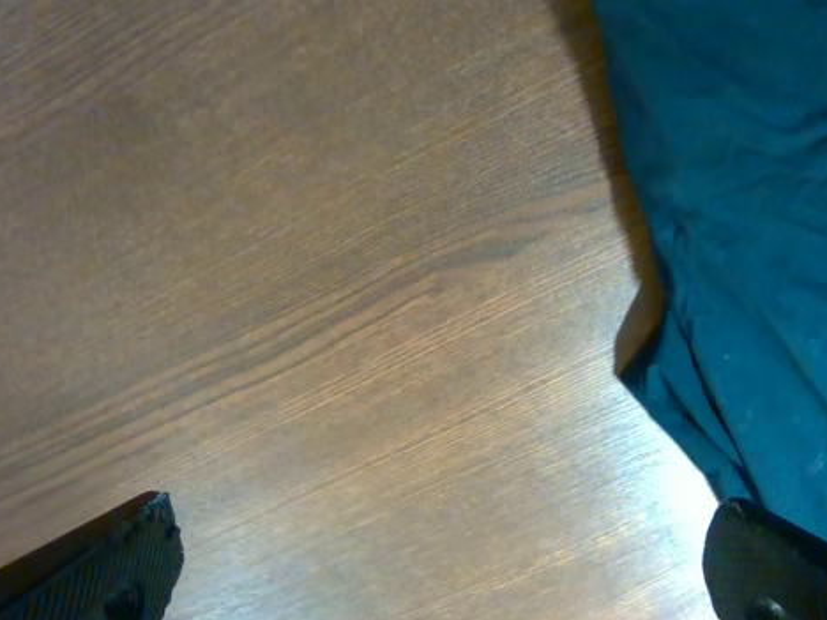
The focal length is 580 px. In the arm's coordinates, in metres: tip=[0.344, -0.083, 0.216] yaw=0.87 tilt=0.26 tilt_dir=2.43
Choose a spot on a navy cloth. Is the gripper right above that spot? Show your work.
Navy cloth: pixel (813, 112)
Spot straight below the gripper: (442, 309)
Offset right in the picture ≈ 0.172 m
Offset up in the picture ≈ 0.100 m
Picture right, in the arm's axes = (cos(yaw), sin(yaw)) = (cos(0.87), sin(0.87)) = (0.645, 0.764)
Picture up, in the arm's axes = (-sin(yaw), cos(yaw)) = (-0.764, 0.645)
Move = offset right × picture right + offset up × picture up = 0.172 × (0.645, 0.764) + 0.100 × (-0.764, 0.645) = (0.035, 0.196) m
New position = tip + move = (0.344, -0.083) + (0.035, 0.196) = (0.379, 0.113) m
Distance to move = √(0.035² + 0.196²) = 0.199 m
Lined up (within 0.02 m)? 0.199 ≥ 0.02, so no
